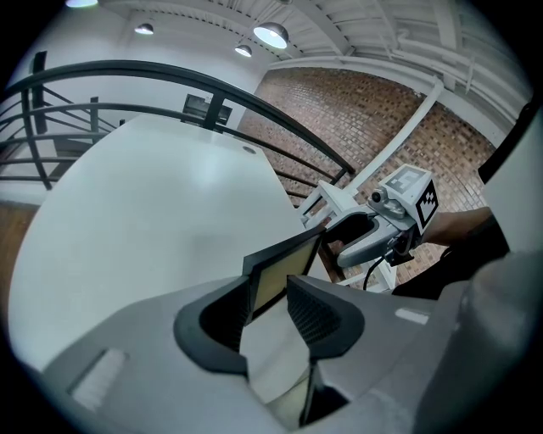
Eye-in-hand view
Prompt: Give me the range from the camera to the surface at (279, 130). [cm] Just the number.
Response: 256.9

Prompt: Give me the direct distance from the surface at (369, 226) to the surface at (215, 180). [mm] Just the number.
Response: 338

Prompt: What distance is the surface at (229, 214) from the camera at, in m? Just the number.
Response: 0.254

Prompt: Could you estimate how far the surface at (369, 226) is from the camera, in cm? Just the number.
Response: 18.6

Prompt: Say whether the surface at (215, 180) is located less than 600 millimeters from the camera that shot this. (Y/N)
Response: Y.

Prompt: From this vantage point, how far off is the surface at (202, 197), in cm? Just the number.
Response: 24.1

